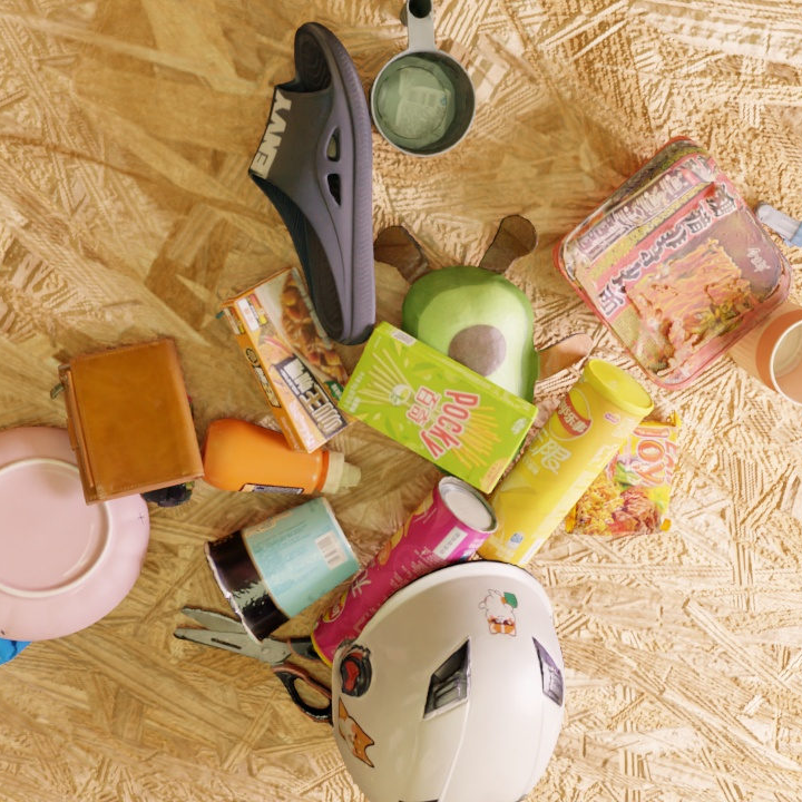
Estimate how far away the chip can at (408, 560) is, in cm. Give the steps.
Edge pixels: (478, 492), (327, 665)
Actual size parallel to the image plane ≈ 21.8 cm
Apparent size = √((478 - 327)² + (665 - 492)²) = 230 px
Focal length ≈ 1020 px
Distance from the camera = focal length · actual size / apparent size = 1020 · 21.8 / 230 = 96.7 cm
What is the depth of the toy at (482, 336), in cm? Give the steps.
Edge pixels: (525, 218), (393, 440)
Actual size parallel to the image plane ≈ 23.3 cm
Apparent size = √((525 - 393)² + (440 - 218)²) = 258 px
Distance from the camera = focal length · actual size / apparent size = 1020 · 23.3 / 258 = 92.1 cm
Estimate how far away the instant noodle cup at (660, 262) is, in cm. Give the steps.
Edge pixels: (615, 192), (740, 338)
Actual size parallel to the image plane ≈ 17.5 cm
Apparent size = √((740 - 615)² + (338 - 192)²) = 192 px
Distance from the camera = focal length · actual size / apparent size = 1020 · 17.5 / 192 = 93.0 cm
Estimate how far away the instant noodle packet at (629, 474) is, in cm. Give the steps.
Edge pixels: (645, 420), (644, 534)
Actual size parallel to the image plane ≈ 11.2 cm
Apparent size = √((645 - 644)² + (534 - 420)²) = 114 px
Distance from the camera = focal length · actual size / apparent size = 1020 · 11.2 / 114 = 100.2 cm
